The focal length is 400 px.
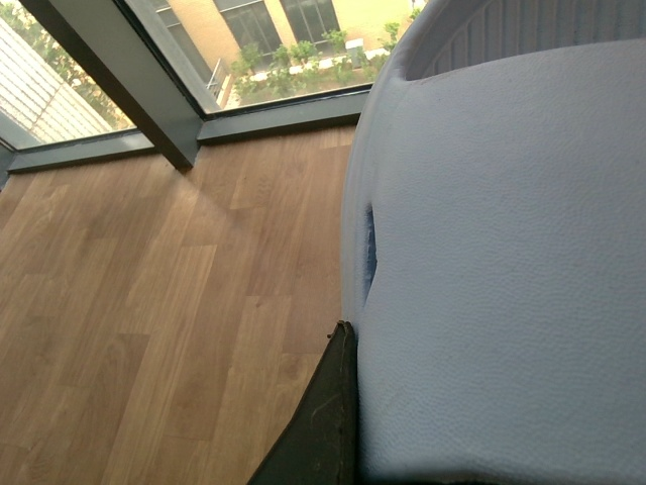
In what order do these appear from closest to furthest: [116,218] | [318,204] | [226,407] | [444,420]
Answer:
[444,420], [226,407], [318,204], [116,218]

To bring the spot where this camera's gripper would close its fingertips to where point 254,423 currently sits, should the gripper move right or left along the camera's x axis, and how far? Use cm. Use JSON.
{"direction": "left", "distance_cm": 12.3}

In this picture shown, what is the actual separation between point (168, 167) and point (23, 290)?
513 millimetres

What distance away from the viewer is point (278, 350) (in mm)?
728

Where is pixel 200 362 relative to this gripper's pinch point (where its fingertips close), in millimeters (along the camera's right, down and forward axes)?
(-246, 197, 675)

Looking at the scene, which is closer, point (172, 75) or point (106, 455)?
point (106, 455)

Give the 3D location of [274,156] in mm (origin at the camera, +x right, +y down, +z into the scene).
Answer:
(-124, -233, 1016)

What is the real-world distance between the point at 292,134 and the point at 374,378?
1.013 meters

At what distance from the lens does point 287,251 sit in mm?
843

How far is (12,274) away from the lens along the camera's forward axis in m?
1.144

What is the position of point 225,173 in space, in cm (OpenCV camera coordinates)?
(-25.3, -19.6, 104.7)

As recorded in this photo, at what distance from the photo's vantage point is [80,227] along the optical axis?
1150mm

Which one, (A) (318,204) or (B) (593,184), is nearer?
(B) (593,184)

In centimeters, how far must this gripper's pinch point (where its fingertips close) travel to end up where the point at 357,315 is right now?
2.0

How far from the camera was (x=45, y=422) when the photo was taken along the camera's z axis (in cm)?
84.0

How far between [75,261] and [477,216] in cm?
122.9

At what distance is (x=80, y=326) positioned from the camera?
0.948 m

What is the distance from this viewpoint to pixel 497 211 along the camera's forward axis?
65 millimetres

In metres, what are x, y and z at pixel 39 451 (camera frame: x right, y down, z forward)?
(-0.574, 0.409, 0.809)

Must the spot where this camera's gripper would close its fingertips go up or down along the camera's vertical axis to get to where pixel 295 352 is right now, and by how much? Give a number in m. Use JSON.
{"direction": "down", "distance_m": 0.161}

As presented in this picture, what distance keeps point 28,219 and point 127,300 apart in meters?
0.620

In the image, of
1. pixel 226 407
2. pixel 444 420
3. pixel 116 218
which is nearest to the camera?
pixel 444 420

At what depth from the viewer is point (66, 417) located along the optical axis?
0.828 meters

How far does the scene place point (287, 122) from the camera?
41.33 inches

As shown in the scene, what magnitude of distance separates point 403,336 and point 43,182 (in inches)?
64.00

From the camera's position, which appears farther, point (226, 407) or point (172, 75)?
point (172, 75)

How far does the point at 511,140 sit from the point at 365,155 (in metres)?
0.040
